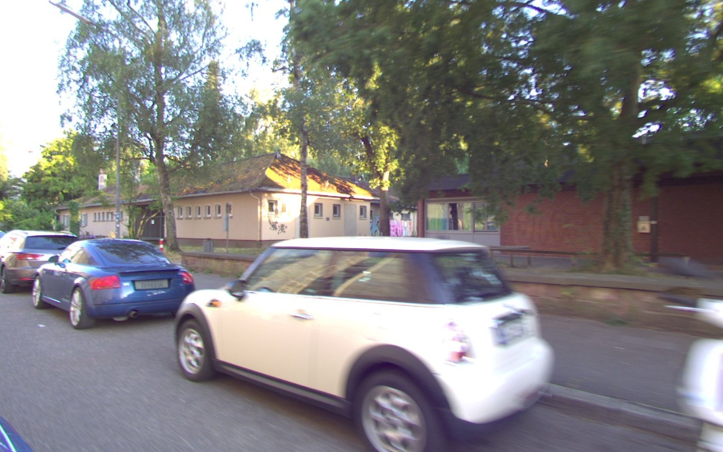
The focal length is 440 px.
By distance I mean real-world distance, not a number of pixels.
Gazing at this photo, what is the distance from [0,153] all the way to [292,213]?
5060 cm

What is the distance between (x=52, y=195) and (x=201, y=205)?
33611 millimetres

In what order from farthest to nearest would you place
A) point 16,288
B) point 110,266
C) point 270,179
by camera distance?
1. point 270,179
2. point 16,288
3. point 110,266

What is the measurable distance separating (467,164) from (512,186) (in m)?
2.73

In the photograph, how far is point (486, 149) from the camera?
12.1 meters

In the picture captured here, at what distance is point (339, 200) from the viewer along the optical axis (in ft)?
92.6

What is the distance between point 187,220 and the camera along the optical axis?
29.3 metres

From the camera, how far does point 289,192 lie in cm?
2420

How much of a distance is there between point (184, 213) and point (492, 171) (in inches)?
902

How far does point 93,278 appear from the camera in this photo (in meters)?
6.33

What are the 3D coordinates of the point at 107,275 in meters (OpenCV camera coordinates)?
(-3.71, 0.70, 6.33)

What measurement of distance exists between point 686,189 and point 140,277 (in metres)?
18.4

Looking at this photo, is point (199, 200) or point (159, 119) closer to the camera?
point (159, 119)

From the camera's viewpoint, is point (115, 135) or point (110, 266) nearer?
point (110, 266)

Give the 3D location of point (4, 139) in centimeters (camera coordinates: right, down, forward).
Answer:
(-4573, -1075, 5474)

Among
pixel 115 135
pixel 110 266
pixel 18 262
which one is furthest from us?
pixel 115 135

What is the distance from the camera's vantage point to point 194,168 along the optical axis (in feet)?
60.5

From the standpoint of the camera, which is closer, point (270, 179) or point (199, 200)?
point (270, 179)

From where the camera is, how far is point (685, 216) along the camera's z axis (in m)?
16.5

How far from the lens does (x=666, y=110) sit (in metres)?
7.55

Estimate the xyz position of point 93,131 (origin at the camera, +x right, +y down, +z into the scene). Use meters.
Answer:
(-10.76, -3.69, 17.27)

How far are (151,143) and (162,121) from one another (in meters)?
5.84

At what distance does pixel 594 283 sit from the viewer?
6.04 meters
